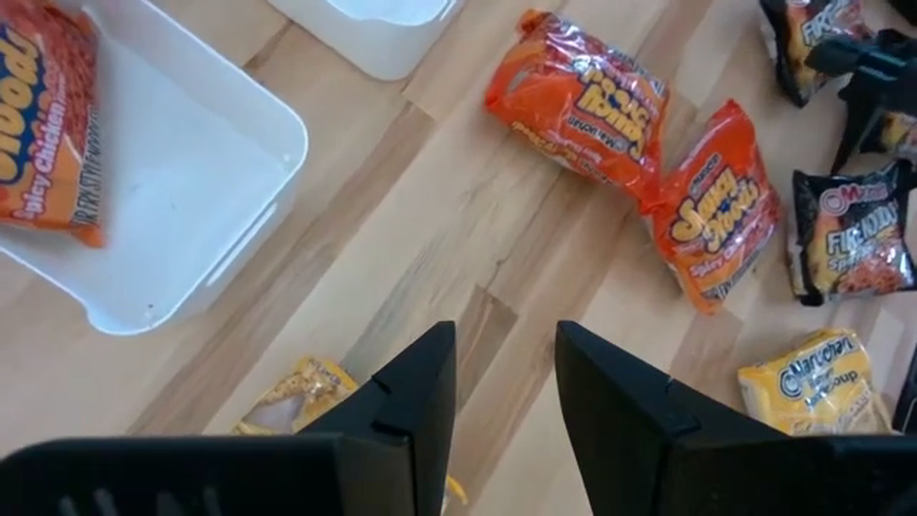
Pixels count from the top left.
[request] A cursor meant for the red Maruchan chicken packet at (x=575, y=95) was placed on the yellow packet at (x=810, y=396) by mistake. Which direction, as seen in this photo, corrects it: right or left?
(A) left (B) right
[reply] (A)
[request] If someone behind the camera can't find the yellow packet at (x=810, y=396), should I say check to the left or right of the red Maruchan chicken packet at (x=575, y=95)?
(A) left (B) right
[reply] (B)
